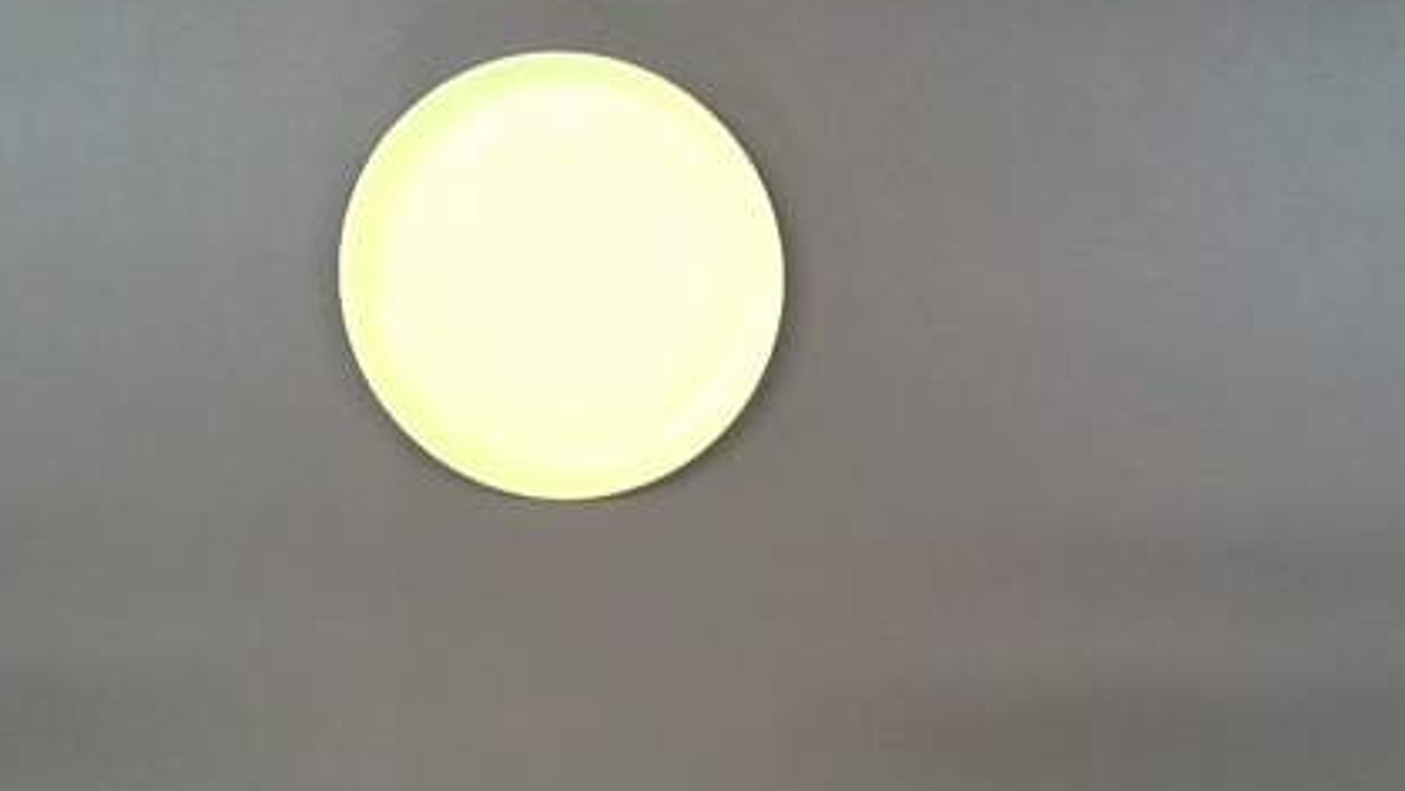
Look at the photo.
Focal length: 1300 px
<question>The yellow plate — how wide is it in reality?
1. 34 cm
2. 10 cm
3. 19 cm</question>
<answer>3</answer>
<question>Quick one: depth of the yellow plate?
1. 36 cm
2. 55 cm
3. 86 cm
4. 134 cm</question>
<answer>2</answer>
